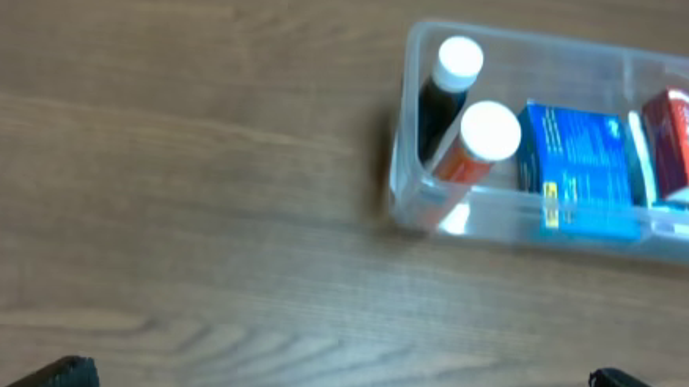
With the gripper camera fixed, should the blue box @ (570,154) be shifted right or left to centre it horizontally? left
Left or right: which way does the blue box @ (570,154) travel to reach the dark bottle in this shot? left
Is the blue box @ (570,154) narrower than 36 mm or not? no
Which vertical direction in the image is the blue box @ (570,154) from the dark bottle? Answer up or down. down
